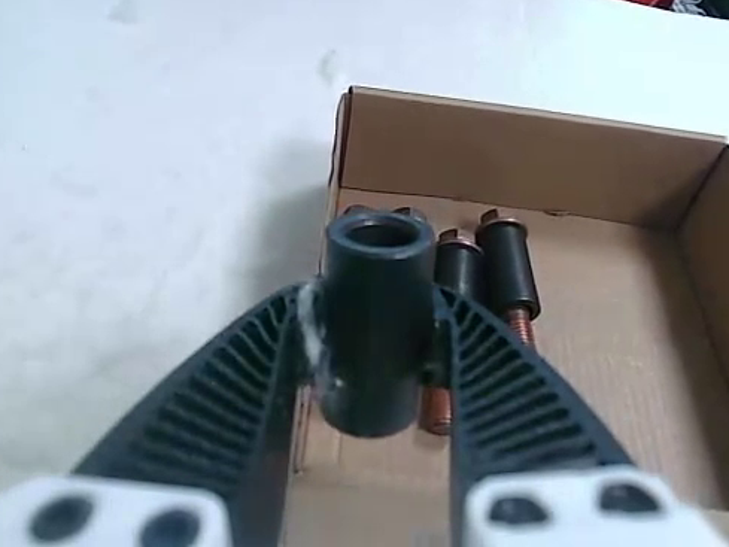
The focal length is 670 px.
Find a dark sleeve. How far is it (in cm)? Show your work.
Position in the image: (377, 264)
Edges: (301, 327), (436, 317)
Apparent size = √((436 − 301)² + (327 − 317)²) = 135 px
Real size ≈ 2.4 cm
Depth = focal length × real size ÷ apparent size = 670 × 2.4 ÷ 135 = 11.9 cm
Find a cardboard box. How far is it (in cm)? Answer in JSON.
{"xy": [534, 151], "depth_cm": 27.6}
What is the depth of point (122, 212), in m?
0.265
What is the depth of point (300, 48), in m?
0.365
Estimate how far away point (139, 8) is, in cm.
37.0
